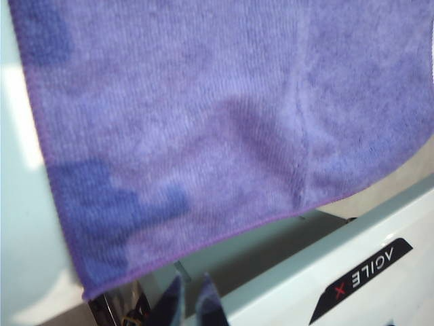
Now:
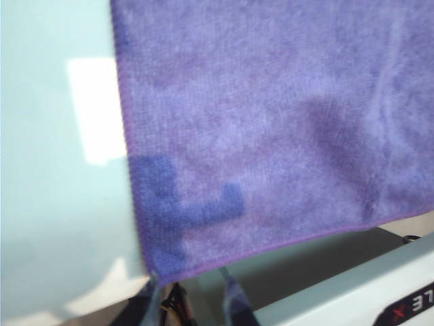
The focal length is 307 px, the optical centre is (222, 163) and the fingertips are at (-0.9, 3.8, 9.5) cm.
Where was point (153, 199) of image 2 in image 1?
[79, 209]
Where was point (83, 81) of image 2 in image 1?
out of view
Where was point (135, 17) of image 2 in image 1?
[38, 28]
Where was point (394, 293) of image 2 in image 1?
[333, 272]
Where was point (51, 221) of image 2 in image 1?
out of view
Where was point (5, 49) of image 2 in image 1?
out of view
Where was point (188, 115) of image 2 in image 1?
[106, 121]
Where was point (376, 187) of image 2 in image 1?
[300, 176]
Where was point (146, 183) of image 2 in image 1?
[68, 193]
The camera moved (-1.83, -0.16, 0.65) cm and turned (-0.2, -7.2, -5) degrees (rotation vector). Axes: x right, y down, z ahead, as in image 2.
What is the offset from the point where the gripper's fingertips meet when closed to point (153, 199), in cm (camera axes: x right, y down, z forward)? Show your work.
Same point in image 1: (79, 209)
Lens distortion: small
Corrected for the turn = (79, 209) rotated by (0.2, 7.2, 5) degrees = (120, 195)
Disparity in x = 120 - 153 = -33 px
Pixels from centre = 120 - 222 = -102 px
Depth = (focal length * move right - pixels from centre * move ahead) / disparity = (307 * (-1.83) - (-102) * 0.65) / (-33) = (-561.81 - (-66.3)) / (-33) = -495.51 / (-33) = 15.0 cm
Right of the camera = (x - centre x) * depth / focal length = (153 - 222) * 15.0 / 307 = -3.4 cm
Down from the camera = (y - centre y) * depth / focal length = (199 - 163) * 15.0 / 307 = 1.8 cm
Offset = (right, down, depth) - fingertips = (-3.4, 1.8, 15.0) - (-0.9, 3.8, 9.5) = (-2.5, -2.0, 5.5) cm
Between the fingers? no
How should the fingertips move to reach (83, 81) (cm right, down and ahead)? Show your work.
Same point in image 1: out of view, so can't triangulate
Depth: about 12.9 cm
Right of the camera = (x - centre x) * depth / focal length = (83 - 222) * 12.9 / 307 = -5.8 cm
Down from the camera = (y - centre y) * depth / focal length = (81 - 163) * 12.9 / 307 = -3.4 cm
Offset = (right, down, depth) - fingertips = (-5.8, -3.4, 12.9) - (-0.9, 3.8, 9.5) = (-4.9, -7.2, 3.4) cm
Between the fingers? no
